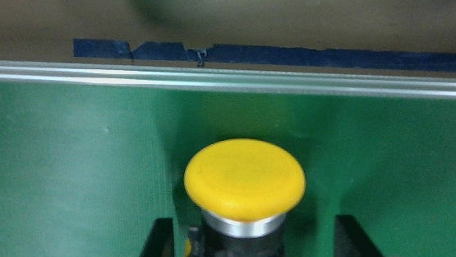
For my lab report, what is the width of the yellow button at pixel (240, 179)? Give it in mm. 40 mm.
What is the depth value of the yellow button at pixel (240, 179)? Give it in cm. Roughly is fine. 12 cm.
